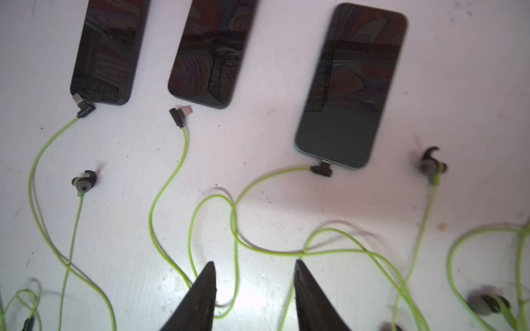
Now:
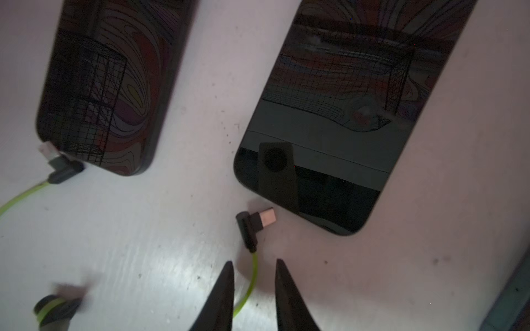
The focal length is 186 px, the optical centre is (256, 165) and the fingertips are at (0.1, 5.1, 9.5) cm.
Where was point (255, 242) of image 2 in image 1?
[182, 122]
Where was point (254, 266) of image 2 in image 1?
[184, 135]
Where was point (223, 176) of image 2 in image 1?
[164, 95]
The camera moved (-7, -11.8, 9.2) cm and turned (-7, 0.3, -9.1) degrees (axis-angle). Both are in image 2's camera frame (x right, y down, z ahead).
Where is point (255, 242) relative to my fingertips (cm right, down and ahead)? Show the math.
In image 1: (182, 122)
Lens distortion: small, but non-square pixels can throw off triangulation
Depth by eye ≈ 10.0 cm
Right of the camera ≈ 0.0 cm
Down from the camera ≈ 3.8 cm
Offset = (right, down, depth) - fingertips = (0.0, 3.8, 10.0) - (0.1, 5.1, 9.5) = (-0.1, -1.3, 0.5) cm
If I closed now, would that point be between the fingertips? maybe
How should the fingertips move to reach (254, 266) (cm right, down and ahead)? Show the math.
In image 1: (184, 135)
Lens distortion: small, but non-square pixels can throw off triangulation
Depth by eye ≈ 10.3 cm
Right of the camera ≈ -0.1 cm
Down from the camera ≈ 5.2 cm
Offset = (right, down, depth) - fingertips = (-0.1, 5.2, 10.3) - (0.1, 5.1, 9.5) = (-0.2, 0.1, 0.8) cm
If I closed now, would that point be between the fingertips? maybe
